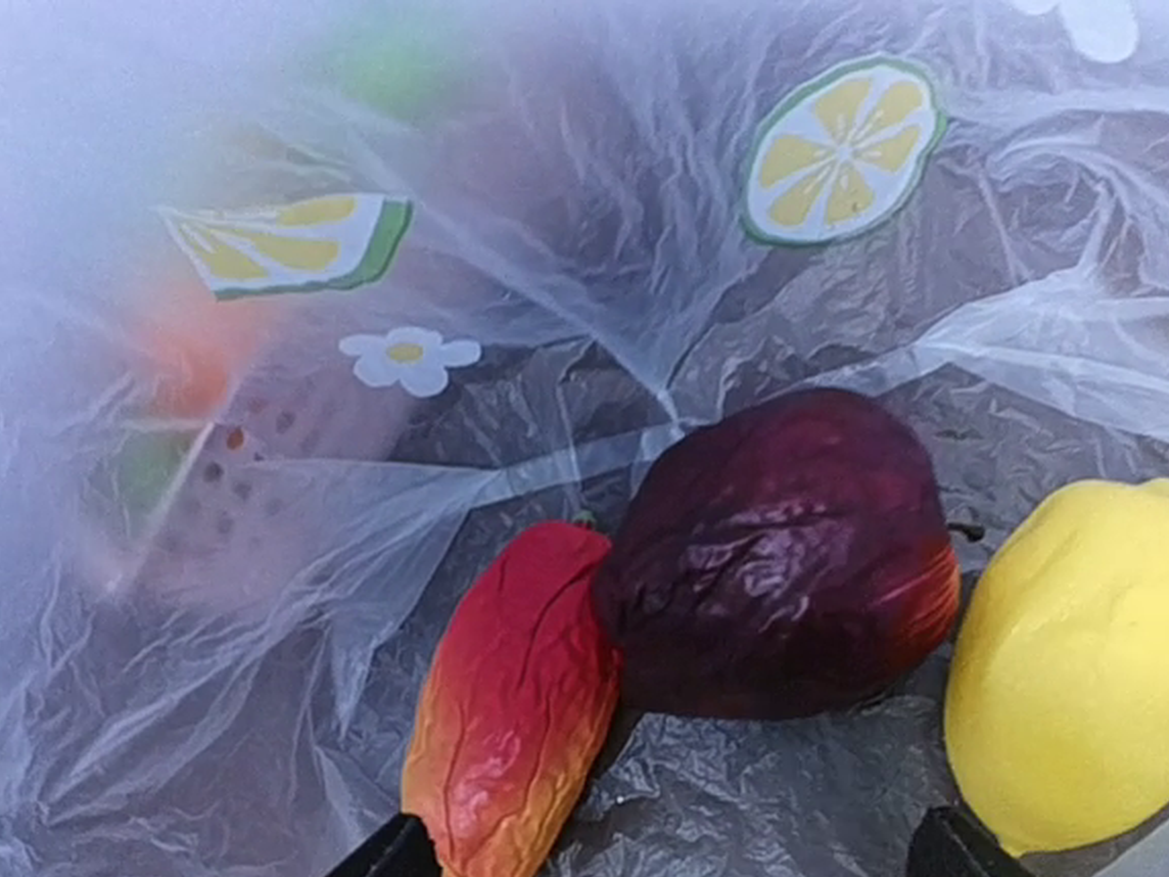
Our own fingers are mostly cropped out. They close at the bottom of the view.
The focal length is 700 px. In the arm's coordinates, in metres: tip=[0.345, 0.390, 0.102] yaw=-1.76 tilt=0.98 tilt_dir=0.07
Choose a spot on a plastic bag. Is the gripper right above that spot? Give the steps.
Plastic bag: pixel (979, 348)
Going straight down, the gripper lands at: (792, 847)
Gap right in the picture ≈ 0.076 m
Gap up in the picture ≈ 0.139 m
Picture right, in the arm's axes = (cos(yaw), sin(yaw)) = (cos(-1.76), sin(-1.76)) = (-0.188, -0.982)
Picture up, in the arm's axes = (-sin(yaw), cos(yaw)) = (0.982, -0.188)
Move = gap right * picture right + gap up * picture up = 0.076 * (-0.188, -0.982) + 0.139 * (0.982, -0.188) = (0.122, -0.101) m
Target = tip + move = (0.345, 0.390) + (0.122, -0.101) = (0.467, 0.289) m
Distance to move = sqrt(0.122^2 + (-0.101)^2) = 0.158 m
Lined up (within 0.02 m)? 0.158 >= 0.02, so no
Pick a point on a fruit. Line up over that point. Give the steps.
Fruit: pixel (785, 552)
Going straight down, the gripper lands at: (792, 847)
Gap right in the picture ≈ 0.016 m
Gap up in the picture ≈ 0.056 m
Picture right, in the arm's axes = (cos(yaw), sin(yaw)) = (cos(-1.76), sin(-1.76)) = (-0.188, -0.982)
Picture up, in the arm's axes = (-sin(yaw), cos(yaw)) = (0.982, -0.188)
Move = gap right * picture right + gap up * picture up = 0.016 * (-0.188, -0.982) + 0.056 * (0.982, -0.188) = (0.052, -0.026) m
Target = tip + move = (0.345, 0.390) + (0.052, -0.026) = (0.397, 0.364) m
Distance to move = sqrt(0.052^2 + (-0.026)^2) = 0.058 m
Already lined up (within 0.02 m)? 0.058 >= 0.02, so no
